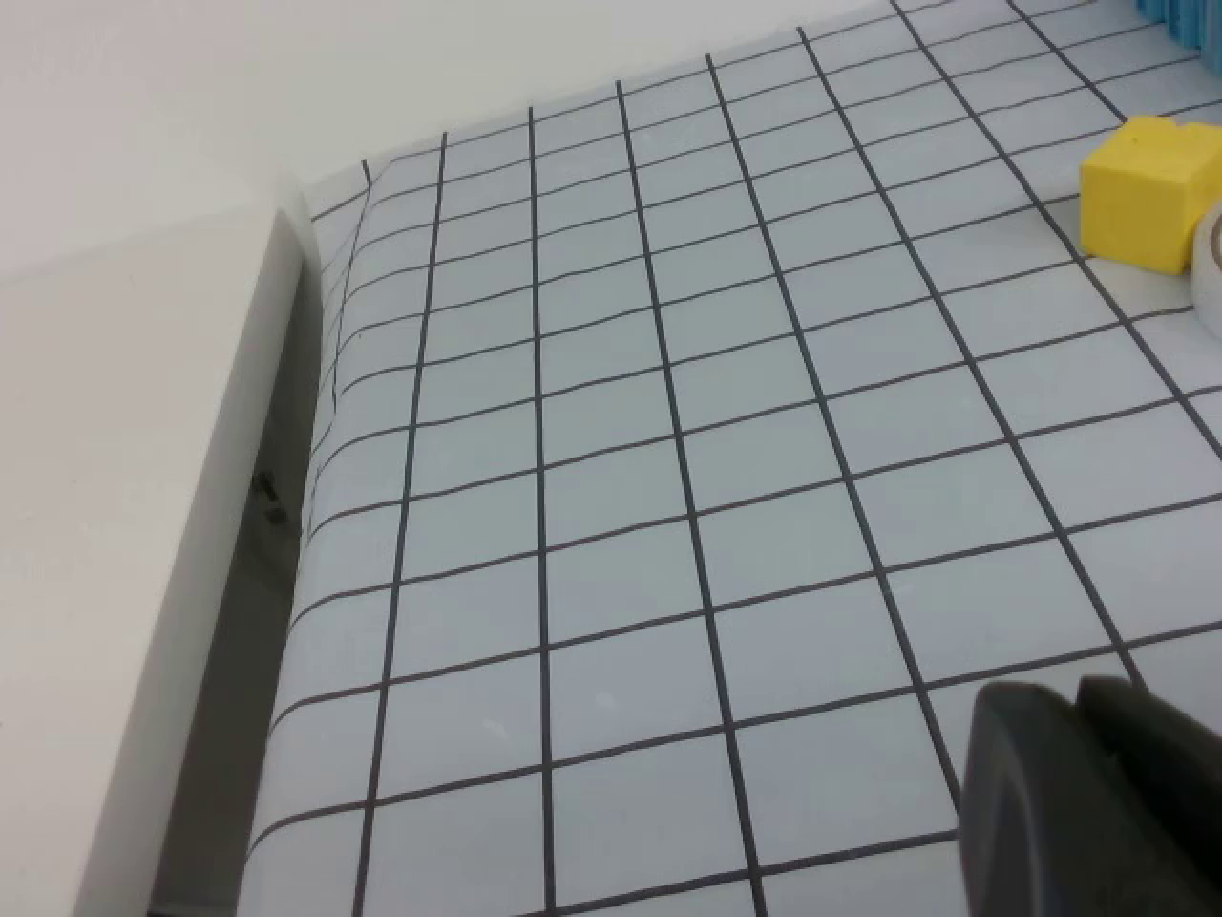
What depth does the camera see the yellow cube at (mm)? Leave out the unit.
367
